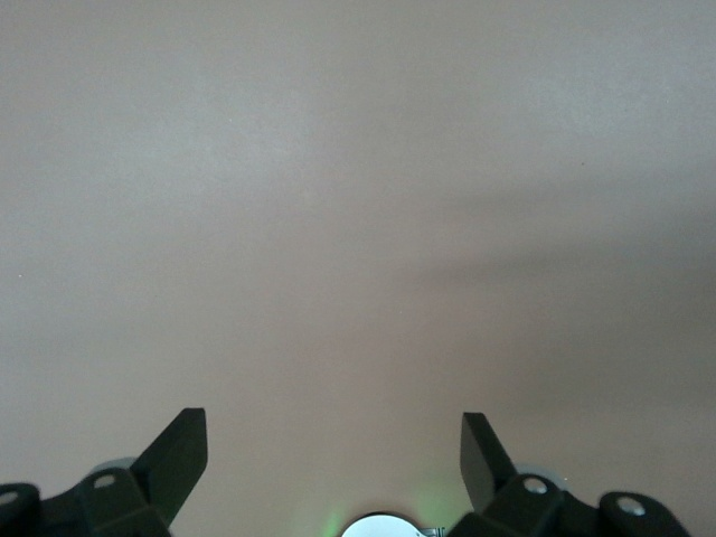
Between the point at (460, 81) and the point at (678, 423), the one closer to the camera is the point at (460, 81).
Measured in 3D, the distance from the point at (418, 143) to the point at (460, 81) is 92 mm.
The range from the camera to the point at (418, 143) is 568 mm.
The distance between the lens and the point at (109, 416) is 671 mm.
